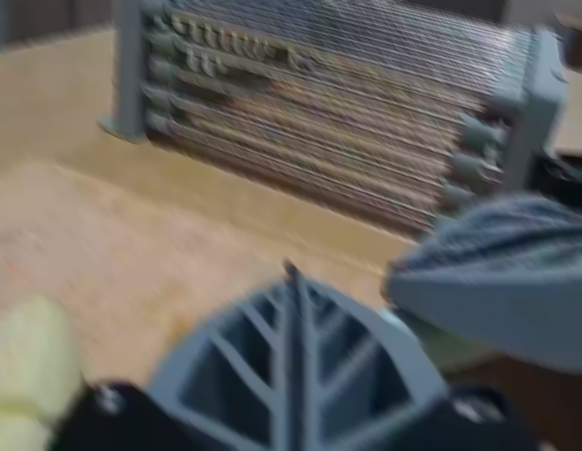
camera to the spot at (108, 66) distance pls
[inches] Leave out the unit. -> 16.4
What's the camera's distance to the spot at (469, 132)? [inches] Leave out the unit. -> 8.7
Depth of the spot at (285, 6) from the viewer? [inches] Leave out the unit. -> 12.4
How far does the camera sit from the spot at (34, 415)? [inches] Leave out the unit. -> 4.2
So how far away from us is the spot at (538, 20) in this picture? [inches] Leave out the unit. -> 143.6
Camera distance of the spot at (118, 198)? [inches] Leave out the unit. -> 8.8
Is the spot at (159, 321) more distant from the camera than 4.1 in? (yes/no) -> Yes
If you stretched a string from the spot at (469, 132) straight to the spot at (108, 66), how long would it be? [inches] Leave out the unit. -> 12.3
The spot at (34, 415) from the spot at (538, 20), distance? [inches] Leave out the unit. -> 169.6
